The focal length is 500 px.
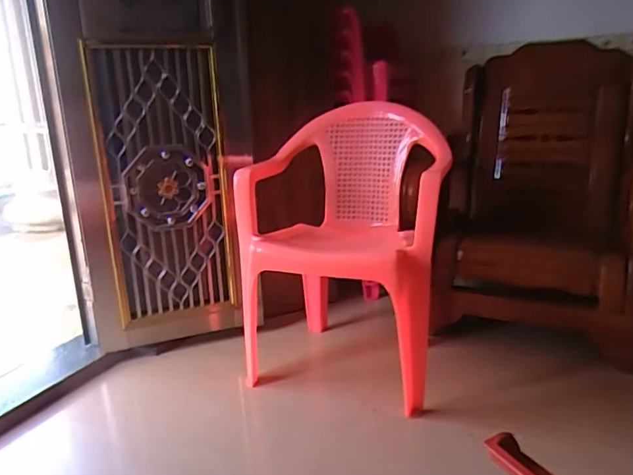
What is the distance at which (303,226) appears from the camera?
1475mm

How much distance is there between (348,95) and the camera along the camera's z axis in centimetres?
180.3

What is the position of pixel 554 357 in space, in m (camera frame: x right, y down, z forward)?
(0.670, 0.337, 1.415)

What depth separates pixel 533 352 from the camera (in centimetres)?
144.2

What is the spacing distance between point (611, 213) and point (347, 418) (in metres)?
1.055

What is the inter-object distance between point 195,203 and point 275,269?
0.384 meters

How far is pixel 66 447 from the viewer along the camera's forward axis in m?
1.256

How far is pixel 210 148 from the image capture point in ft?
4.607

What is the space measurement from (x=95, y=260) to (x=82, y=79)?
1.670 feet

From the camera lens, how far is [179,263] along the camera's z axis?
149.7cm

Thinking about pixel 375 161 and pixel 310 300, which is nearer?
pixel 375 161

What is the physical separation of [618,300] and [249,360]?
3.245 feet

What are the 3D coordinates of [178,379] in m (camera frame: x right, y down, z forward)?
(-0.414, 0.423, 1.482)

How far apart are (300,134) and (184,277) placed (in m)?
0.561

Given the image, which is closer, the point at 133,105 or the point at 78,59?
the point at 78,59

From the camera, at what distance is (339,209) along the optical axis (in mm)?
1677

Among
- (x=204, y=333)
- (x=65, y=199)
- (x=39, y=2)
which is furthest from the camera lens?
(x=204, y=333)

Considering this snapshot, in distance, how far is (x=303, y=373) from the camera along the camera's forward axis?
1.432m

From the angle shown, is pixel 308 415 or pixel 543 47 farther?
pixel 543 47

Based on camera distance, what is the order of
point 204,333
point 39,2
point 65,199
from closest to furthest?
point 39,2, point 65,199, point 204,333

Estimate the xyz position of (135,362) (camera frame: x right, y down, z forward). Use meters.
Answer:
(-0.548, 0.378, 1.497)

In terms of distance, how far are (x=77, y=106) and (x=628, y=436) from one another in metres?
1.595

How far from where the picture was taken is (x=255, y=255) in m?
1.235
